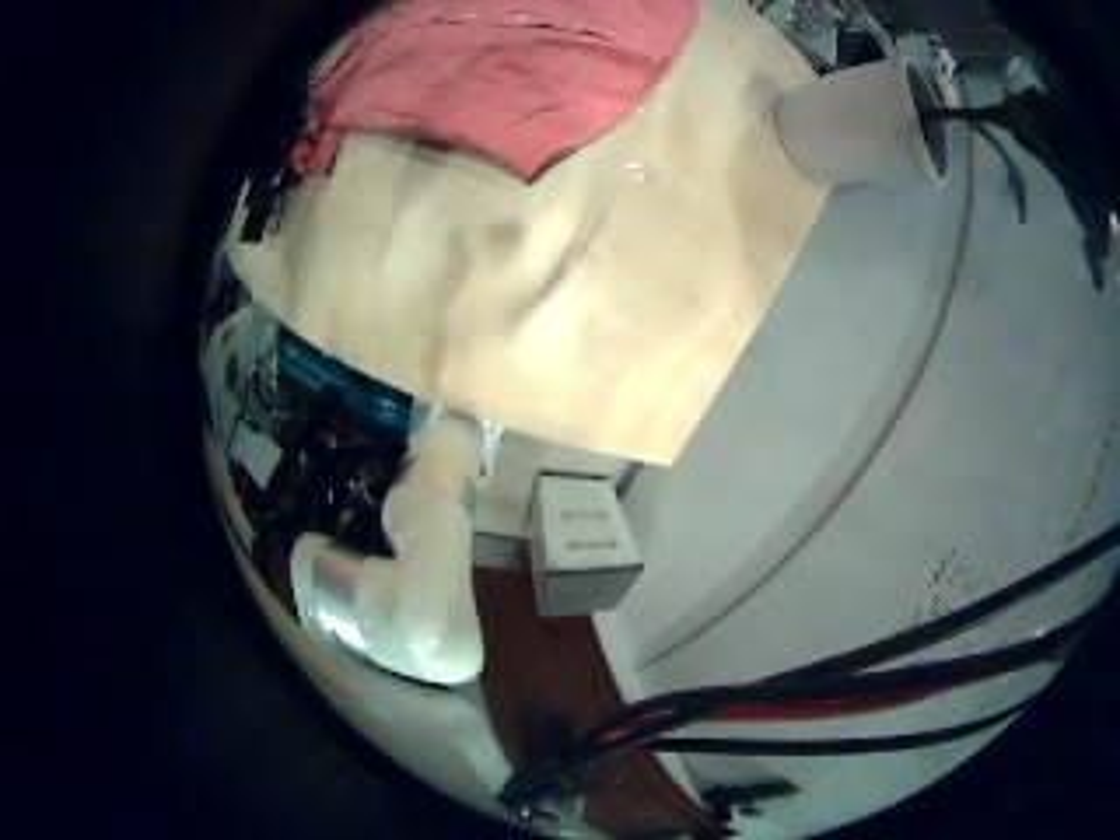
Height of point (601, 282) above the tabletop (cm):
0
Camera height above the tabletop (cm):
31
